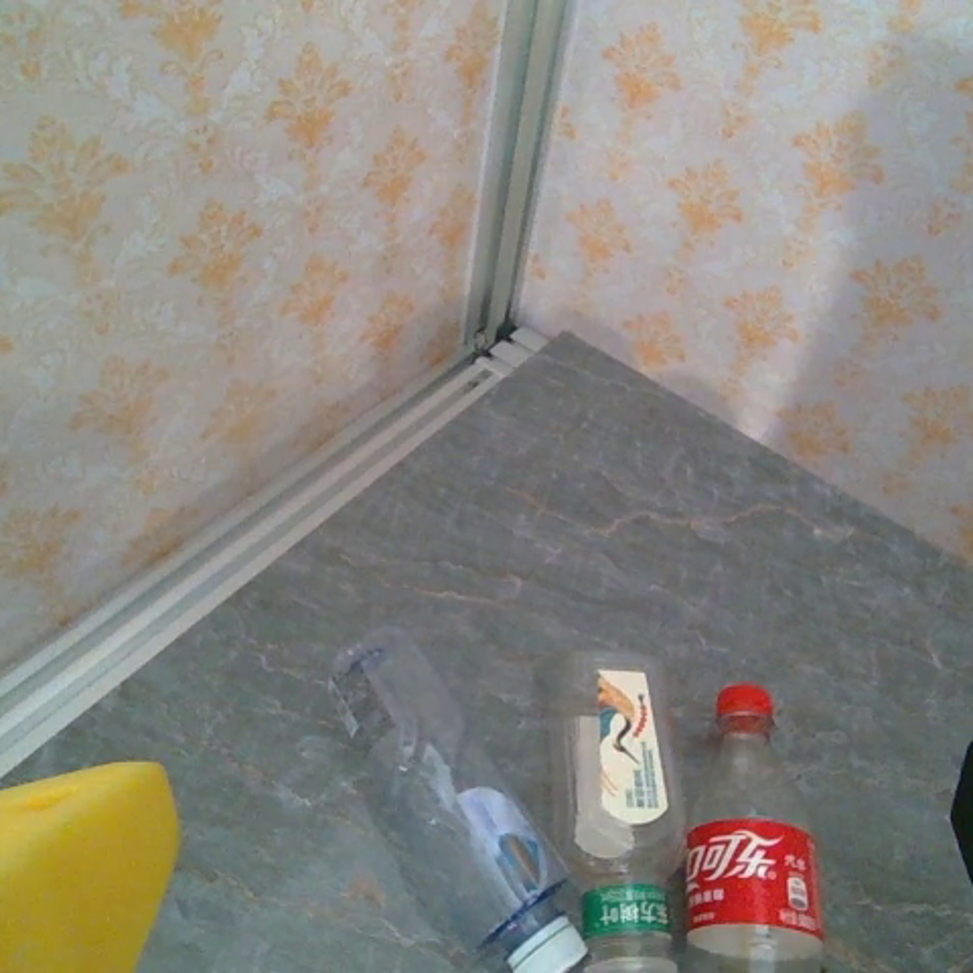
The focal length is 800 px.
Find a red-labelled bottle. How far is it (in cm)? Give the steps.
Pixel: (753, 860)
Endpoints: (690, 828), (809, 828)
Span in pixels = 809 - 690 = 119 px
Physical span ≈ 5.6 cm
Distance from the camera = focal length * physical span / span in pixels = 800 * 5.6 / 119 = 37.6 cm
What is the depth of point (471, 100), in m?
0.54
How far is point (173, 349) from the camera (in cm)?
44.0
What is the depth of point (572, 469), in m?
0.58
